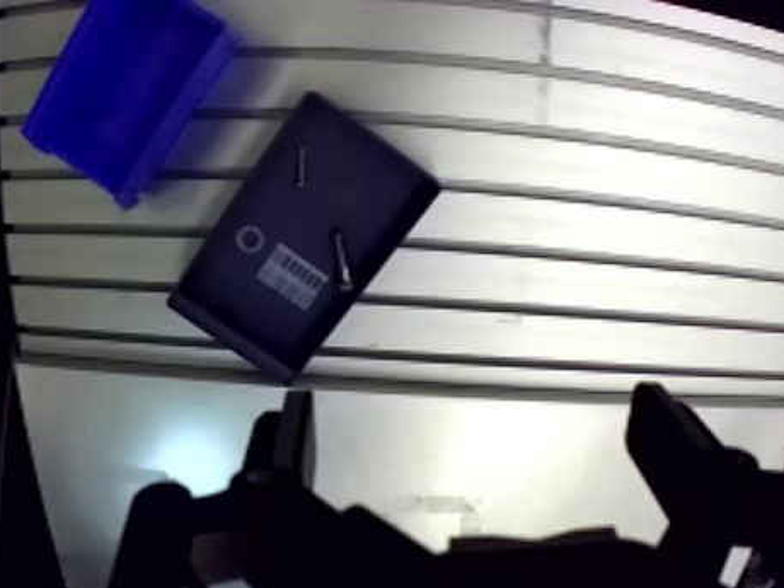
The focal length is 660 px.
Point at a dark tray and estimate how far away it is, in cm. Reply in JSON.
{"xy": [365, 184], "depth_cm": 50.8}
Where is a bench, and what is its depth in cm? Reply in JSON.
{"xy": [631, 256], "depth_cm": 52.4}
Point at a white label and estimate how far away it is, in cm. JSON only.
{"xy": [295, 273], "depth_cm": 53.5}
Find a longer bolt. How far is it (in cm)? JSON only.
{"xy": [341, 258], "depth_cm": 52.0}
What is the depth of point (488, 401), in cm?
57.0
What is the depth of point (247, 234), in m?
0.525
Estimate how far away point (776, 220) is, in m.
0.506
